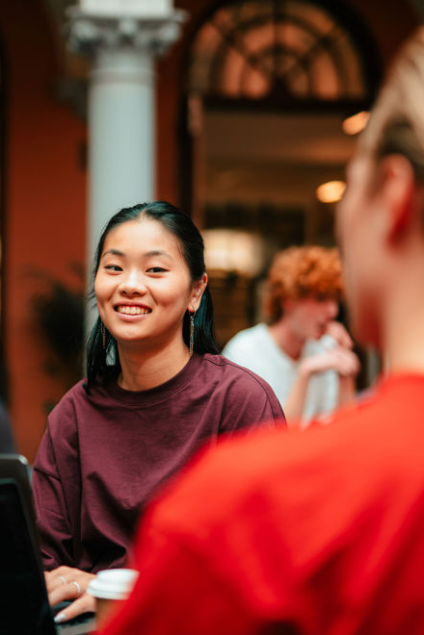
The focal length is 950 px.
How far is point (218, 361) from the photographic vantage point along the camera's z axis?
7.01ft

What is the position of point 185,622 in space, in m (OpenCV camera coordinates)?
(-0.02, 0.20, 0.63)

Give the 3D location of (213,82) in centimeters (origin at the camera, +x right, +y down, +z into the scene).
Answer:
(1, -197, 794)

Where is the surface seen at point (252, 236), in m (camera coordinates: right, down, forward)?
(0.48, -0.95, 11.11)

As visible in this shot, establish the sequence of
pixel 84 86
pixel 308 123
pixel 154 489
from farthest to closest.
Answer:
pixel 308 123
pixel 84 86
pixel 154 489

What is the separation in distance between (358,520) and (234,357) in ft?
10.3

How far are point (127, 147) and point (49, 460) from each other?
420 cm

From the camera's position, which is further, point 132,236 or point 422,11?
point 422,11

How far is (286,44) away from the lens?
8.02 meters

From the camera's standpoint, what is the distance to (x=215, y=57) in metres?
7.96

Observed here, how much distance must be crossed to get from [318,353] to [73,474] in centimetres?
209

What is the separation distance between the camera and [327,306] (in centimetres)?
381

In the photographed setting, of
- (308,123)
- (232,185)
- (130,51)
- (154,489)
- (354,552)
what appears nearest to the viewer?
(354,552)

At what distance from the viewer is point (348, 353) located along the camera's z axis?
11.6 ft

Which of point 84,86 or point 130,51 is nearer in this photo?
point 130,51

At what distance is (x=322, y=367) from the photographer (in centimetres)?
342

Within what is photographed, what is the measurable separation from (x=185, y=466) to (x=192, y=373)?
25 cm

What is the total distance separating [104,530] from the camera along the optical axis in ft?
6.12

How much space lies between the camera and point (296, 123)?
9.22m

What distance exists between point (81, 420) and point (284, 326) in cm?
201

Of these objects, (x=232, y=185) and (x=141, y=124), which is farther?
(x=232, y=185)

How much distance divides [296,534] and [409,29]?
8.23 meters

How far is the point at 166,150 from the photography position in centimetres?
781
